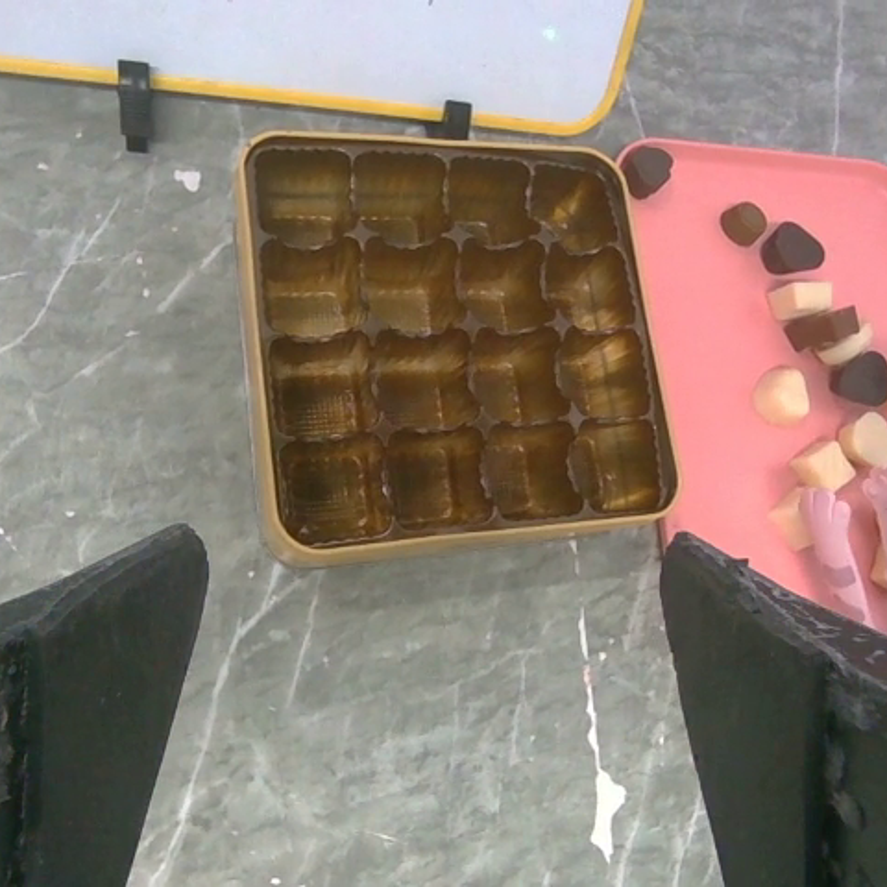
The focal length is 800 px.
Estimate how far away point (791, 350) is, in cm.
46.2
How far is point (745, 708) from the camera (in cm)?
10.5
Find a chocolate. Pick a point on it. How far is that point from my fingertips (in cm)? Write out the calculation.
Where the fingertips would meet: pixel (428, 542), depth: about 14.9 cm
Chocolate: pixel (793, 250), depth: about 46.0 cm
Forward = object depth - fingertip depth = 46.0 - 14.9 = 31.1 cm
Right of the fingertips: about 19.8 cm
Down from the fingertips: about -13.2 cm
Straight-line distance = sqrt(forward^2 + right^2 + down^2) = sqrt(31.1^2 + 19.8^2 + (-13.2)^2) = 39.2 cm
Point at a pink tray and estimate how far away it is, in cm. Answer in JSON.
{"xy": [847, 198], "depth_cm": 50.2}
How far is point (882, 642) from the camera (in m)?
0.094
